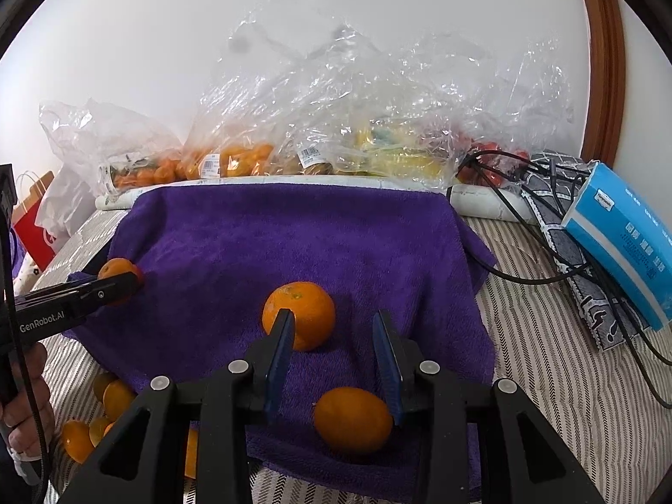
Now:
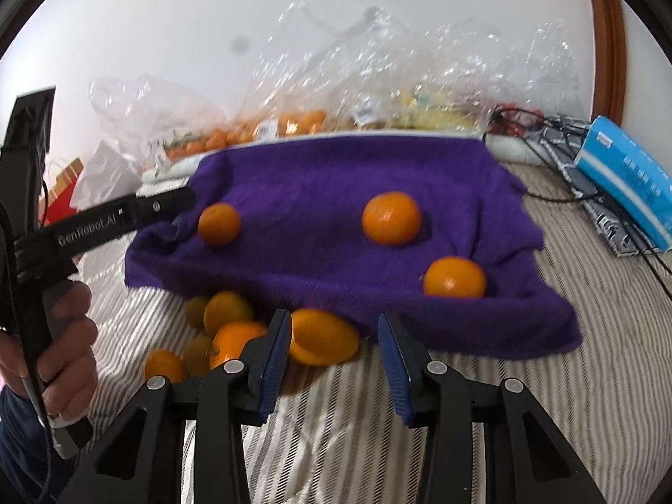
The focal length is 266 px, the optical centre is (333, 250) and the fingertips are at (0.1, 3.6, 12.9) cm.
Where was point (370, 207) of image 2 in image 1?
[270, 301]
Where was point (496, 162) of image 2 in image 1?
[462, 221]
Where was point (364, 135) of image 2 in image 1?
[302, 183]
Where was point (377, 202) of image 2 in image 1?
[278, 297]
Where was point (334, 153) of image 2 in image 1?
[267, 204]
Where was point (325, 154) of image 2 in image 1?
[257, 204]
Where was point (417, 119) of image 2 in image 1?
[369, 163]
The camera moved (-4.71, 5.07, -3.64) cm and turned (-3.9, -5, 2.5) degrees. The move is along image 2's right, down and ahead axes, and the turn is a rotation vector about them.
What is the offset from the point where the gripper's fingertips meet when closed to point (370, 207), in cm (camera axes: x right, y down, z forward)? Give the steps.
In image 1: (270, 301)
Lens distortion: small
Without the rotation = (270, 301) rotated by (3.9, 5, -2.5) degrees = (296, 284)
Parallax in y = 284 − 207 = 77 px
Pixels from centre = 284 − 250 = 34 px
Depth = (focal length × move down − pixels from centre × move ahead) / parallax = (266 × 5.07 − 34 × (-3.64)) / 77 = (1348.62 − (-123.76)) / 77 = 1472.38 / 77 = 19.1 cm
Right of the camera = (x − centre x) × depth / focal length = (370 − 333) × 19.1 / 266 = 2.7 cm
Down from the camera = (y − centre y) × depth / focal length = (207 − 250) × 19.1 / 266 = -3.1 cm
From the fingertips = (right, down, depth) − fingertips = (2.7, -3.1, 19.1) − (0.1, 3.6, 12.9) = (2.6, -6.7, 6.2) cm
Would the fingertips close on that exact spot? no
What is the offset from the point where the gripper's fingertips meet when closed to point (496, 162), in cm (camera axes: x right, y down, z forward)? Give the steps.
In image 1: (462, 221)
Lens distortion: too large to triangulate
Depth by eye ≈ 19.6 cm
Right of the camera ≈ 14.5 cm
Down from the camera ≈ -7.8 cm
From the fingertips = (right, down, depth) − fingertips = (14.5, -7.8, 19.6) − (0.1, 3.6, 12.9) = (14.4, -11.4, 6.7) cm
Would the fingertips close on that exact spot? no
